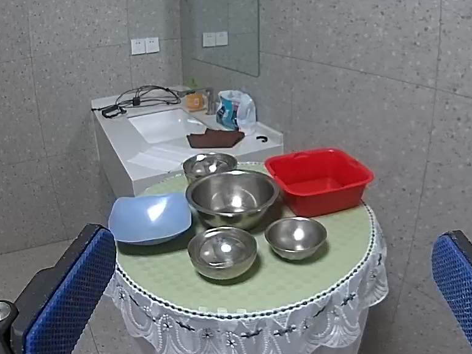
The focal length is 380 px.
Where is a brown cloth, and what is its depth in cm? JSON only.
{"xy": [214, 139], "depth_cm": 150.9}
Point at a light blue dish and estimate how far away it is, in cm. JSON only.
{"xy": [150, 217], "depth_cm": 74.5}
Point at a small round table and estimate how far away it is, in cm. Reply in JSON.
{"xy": [320, 291], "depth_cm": 61.7}
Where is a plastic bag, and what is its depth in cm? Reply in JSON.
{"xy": [238, 110], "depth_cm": 158.3}
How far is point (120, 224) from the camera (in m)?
0.72
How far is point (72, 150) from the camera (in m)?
2.06
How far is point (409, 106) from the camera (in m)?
0.95
